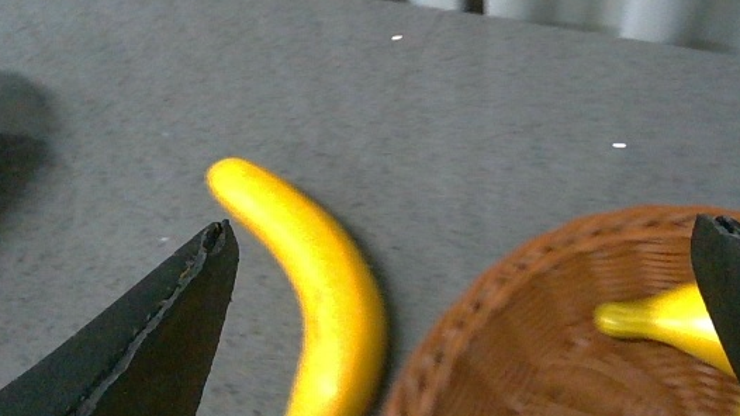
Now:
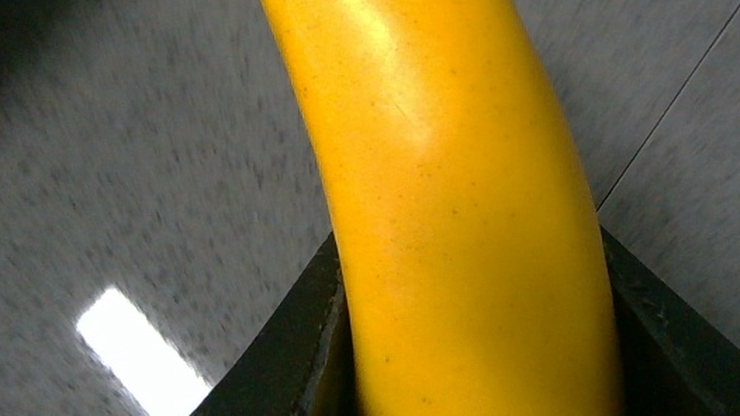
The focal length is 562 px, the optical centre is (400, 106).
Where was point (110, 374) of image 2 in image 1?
hidden
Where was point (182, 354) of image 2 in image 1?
hidden
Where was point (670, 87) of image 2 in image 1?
[380, 113]
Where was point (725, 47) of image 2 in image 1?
[406, 87]
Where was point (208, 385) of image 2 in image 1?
hidden
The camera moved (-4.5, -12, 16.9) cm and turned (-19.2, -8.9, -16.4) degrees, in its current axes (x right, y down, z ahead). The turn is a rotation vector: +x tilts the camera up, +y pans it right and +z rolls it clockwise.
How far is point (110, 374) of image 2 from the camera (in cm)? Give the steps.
Same point in image 1: hidden, so can't triangulate
Estimated depth: about 19.3 cm
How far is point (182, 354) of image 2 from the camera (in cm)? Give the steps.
Same point in image 1: hidden, so can't triangulate
Estimated depth: about 19.5 cm
